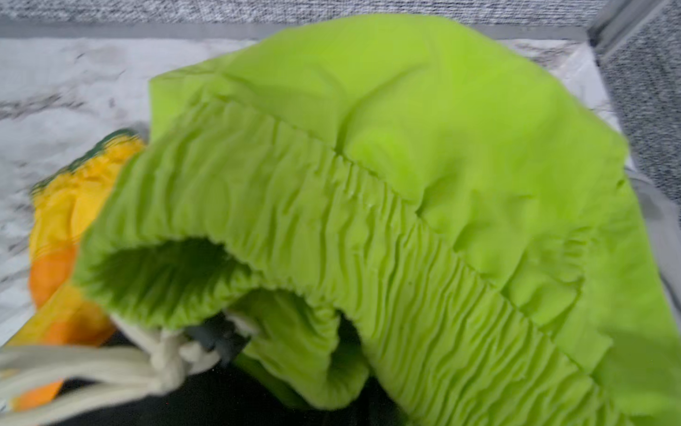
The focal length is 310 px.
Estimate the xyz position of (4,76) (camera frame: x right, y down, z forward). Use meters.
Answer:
(-0.276, -0.106, 0.289)

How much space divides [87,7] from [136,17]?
0.039 m

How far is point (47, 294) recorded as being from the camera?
227mm

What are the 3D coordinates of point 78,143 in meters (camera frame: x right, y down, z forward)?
(-0.209, -0.052, 0.275)

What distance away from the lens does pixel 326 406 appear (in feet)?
0.263

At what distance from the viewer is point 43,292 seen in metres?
0.228

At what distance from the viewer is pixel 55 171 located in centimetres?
26.7

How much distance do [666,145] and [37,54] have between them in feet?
2.078

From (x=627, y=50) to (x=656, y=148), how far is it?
0.390 ft

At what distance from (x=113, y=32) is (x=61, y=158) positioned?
0.413 feet

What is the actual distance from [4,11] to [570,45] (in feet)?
1.911

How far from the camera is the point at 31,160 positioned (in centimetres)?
26.8

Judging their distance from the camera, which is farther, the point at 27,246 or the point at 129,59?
the point at 129,59

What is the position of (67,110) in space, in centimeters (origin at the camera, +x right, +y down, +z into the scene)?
(-22.4, -7.9, 28.3)

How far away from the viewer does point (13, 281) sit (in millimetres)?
241

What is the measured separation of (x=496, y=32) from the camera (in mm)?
356

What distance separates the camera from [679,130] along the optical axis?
0.314 metres

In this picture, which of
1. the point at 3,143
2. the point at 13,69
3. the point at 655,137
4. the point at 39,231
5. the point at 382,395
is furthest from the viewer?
the point at 655,137

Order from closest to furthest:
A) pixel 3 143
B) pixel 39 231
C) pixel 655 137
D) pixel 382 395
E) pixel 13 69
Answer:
pixel 382 395 → pixel 39 231 → pixel 3 143 → pixel 13 69 → pixel 655 137

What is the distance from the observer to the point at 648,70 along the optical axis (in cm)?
33.9

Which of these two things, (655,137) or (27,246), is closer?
(27,246)

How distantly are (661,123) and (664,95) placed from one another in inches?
1.12

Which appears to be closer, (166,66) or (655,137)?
(166,66)
